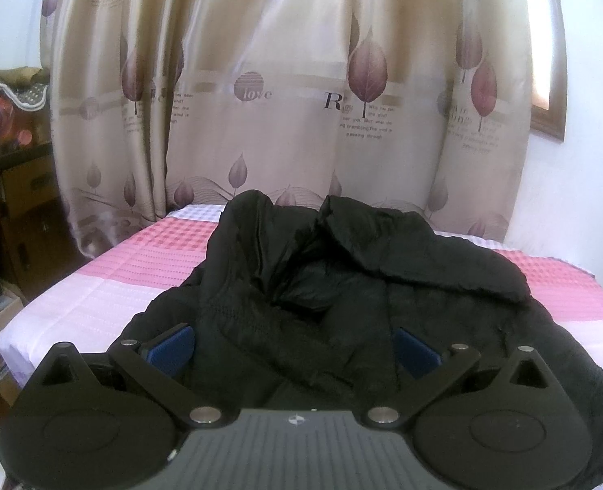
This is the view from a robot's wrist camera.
<question>what depth is the black jacket at (340, 293) at
Roughly is fine.</question>
<answer>40 cm</answer>
<question>Based on this photo, what's the distance between the spot at pixel (91, 66) and the spot at pixel (552, 309)? Roughly is fine.</question>
<answer>135 cm</answer>
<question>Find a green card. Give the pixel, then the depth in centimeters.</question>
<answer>Not in view</answer>
<question>Point to the bed.</question>
<answer>(108, 276)</answer>
<question>Hey, which is nearer the camera, the spot at pixel (377, 154) or the spot at pixel (86, 343)?</question>
<answer>The spot at pixel (86, 343)</answer>
